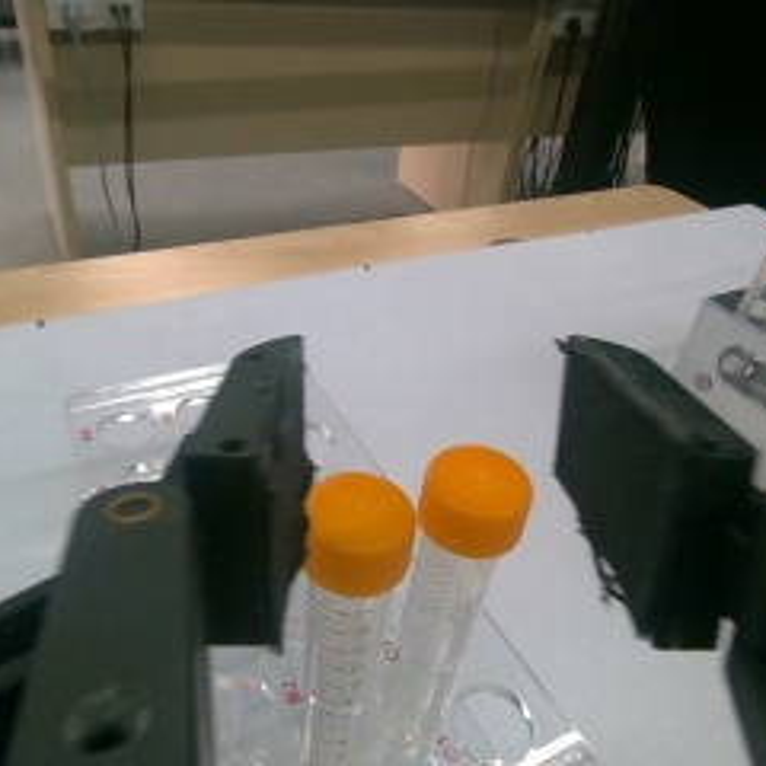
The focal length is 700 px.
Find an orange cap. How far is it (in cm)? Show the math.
Location: (480, 486)
Edges: (457, 554), (491, 451)
Apparent size = √((491 − 457)² + (554 − 451)²) = 108 px
Actual size ≈ 2.1 cm
Depth = focal length × actual size / apparent size = 700 × 2.1 / 108 = 13.6 cm
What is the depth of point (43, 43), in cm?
129.5
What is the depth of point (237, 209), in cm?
213.1
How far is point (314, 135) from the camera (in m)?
1.610
